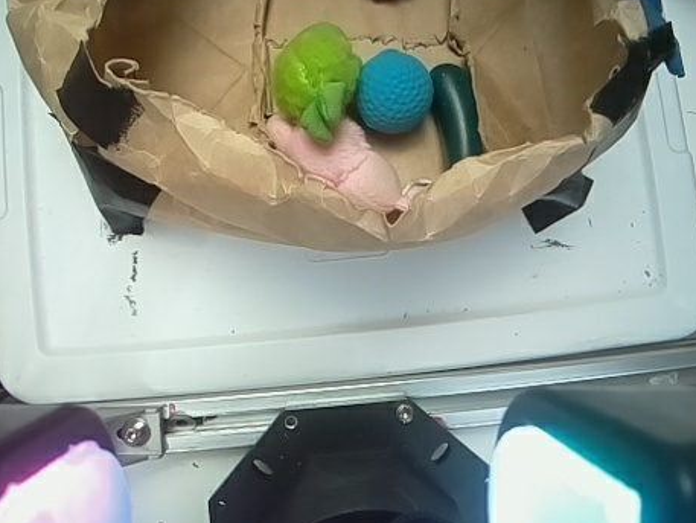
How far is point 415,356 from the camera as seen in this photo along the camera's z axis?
11.14 inches

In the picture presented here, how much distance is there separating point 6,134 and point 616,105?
0.309 metres

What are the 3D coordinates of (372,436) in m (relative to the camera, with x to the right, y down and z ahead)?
(0.013, 0.091, 0.263)

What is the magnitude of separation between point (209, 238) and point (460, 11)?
7.53 inches

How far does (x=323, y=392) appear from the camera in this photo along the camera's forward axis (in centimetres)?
27.6

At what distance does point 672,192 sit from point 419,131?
0.156 m

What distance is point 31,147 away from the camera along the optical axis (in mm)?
274

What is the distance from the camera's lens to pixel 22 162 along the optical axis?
0.273 metres

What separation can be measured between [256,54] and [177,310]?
15.1 centimetres

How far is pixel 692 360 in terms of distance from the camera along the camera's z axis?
0.300 metres

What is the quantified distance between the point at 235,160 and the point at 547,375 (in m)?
0.219

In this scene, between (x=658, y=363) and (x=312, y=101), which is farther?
(x=658, y=363)

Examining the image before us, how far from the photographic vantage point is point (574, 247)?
0.970 ft

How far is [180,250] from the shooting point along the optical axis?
0.911 feet

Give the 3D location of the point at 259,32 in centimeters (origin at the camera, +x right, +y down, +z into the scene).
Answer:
(-4.9, -12.9, 27.8)

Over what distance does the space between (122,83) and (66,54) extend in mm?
33

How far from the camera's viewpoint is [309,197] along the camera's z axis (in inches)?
5.94

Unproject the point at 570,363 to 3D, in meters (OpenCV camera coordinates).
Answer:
(0.125, 0.057, 0.292)

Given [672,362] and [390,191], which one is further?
[672,362]

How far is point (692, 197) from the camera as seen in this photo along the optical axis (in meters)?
0.304

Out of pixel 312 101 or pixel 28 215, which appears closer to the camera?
pixel 312 101
